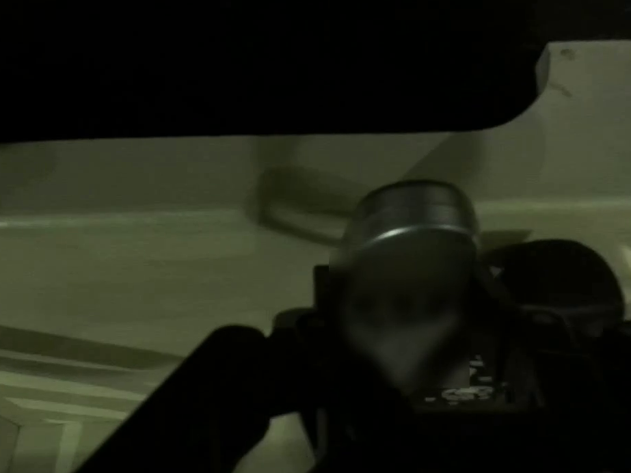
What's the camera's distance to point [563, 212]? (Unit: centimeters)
17.6 cm

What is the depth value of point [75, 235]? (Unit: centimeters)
16.8 cm

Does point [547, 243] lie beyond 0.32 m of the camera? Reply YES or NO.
NO

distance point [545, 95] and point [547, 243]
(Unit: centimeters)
6.0 cm

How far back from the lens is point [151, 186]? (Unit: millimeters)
170 mm

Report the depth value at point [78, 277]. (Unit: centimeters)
19.0 cm

